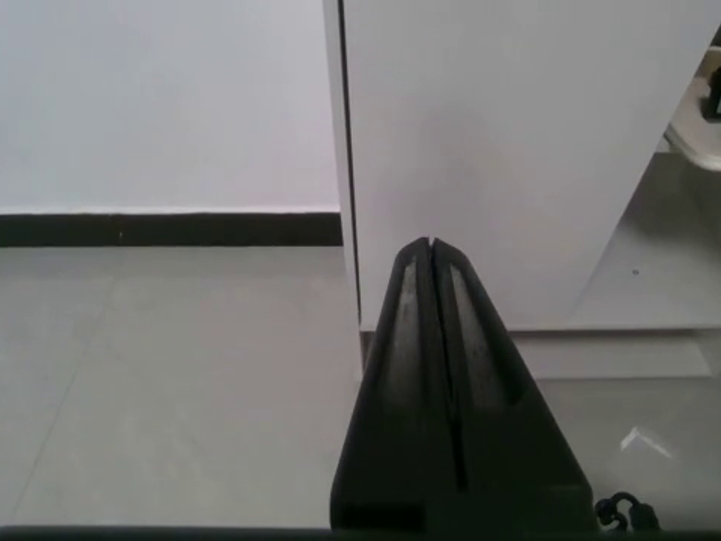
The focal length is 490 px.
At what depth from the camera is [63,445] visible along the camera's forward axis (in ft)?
1.886

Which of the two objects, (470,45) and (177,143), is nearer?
(470,45)

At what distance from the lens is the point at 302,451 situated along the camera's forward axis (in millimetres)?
559

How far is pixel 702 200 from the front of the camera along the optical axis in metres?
0.582

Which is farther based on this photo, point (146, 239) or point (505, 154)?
point (146, 239)

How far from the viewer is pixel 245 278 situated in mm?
701

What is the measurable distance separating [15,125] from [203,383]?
0.383 m

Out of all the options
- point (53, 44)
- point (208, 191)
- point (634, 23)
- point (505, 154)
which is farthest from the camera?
point (208, 191)

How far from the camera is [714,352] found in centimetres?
58.5

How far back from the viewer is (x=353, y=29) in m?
0.277

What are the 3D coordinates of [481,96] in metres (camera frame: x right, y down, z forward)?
(0.076, -0.110, 0.308)

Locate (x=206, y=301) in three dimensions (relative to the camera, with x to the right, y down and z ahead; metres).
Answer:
(-0.211, 0.042, 0.682)

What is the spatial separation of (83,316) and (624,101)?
0.677 meters

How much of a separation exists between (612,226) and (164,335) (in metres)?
0.546

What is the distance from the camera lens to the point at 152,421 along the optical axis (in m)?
0.587

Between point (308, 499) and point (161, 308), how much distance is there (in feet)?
1.066

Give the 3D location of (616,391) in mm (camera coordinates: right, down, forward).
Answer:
(320, 152, 594)

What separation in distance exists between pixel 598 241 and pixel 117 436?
0.557m

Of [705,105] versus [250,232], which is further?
[250,232]

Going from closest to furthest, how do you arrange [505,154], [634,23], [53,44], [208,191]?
[634,23]
[505,154]
[53,44]
[208,191]

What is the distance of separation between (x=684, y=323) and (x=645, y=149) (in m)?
0.253

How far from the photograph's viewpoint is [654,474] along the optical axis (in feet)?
1.744

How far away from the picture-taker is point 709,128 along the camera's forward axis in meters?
0.369
